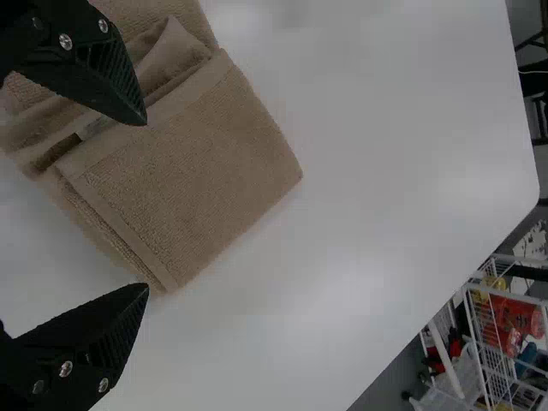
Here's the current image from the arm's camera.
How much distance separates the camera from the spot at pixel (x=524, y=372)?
about 179.6 centimeters
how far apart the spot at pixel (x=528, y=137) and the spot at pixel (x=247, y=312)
about 67.7 centimeters
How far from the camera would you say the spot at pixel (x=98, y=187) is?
about 24.0 centimeters
